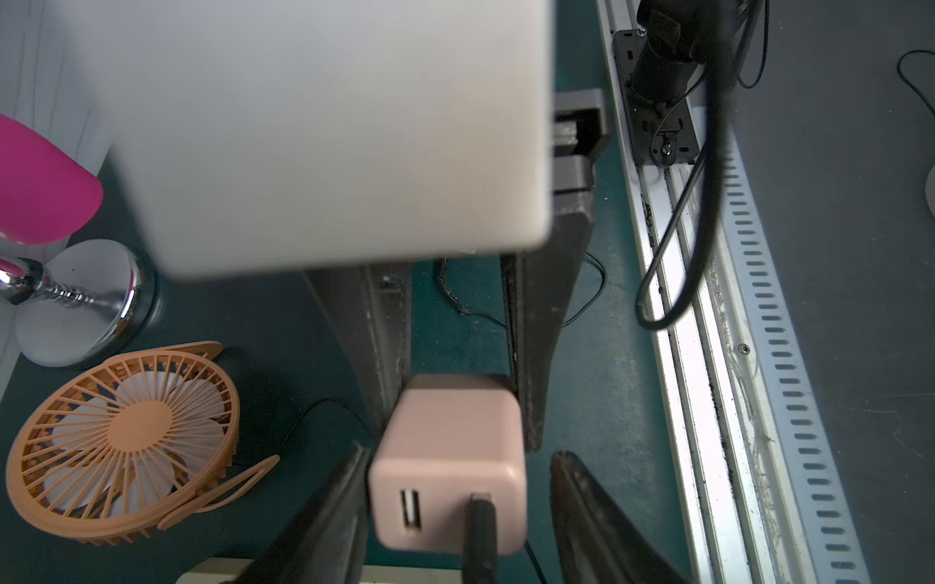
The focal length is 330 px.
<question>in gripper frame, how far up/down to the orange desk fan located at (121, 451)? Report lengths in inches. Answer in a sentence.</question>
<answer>The up/down move of the end effector in its own frame that lines it up with the orange desk fan located at (121, 451) is 4.9 in down.</answer>
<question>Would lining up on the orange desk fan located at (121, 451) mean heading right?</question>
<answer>no</answer>
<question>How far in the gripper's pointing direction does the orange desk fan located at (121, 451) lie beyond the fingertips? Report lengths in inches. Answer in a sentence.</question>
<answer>Along the gripper's pointing direction, the orange desk fan located at (121, 451) lies ahead of the fingertips by 3.9 in.</answer>
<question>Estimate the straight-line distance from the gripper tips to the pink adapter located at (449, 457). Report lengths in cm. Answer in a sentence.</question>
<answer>The pink adapter located at (449, 457) sits 1.8 cm from the gripper's fingertips.</answer>
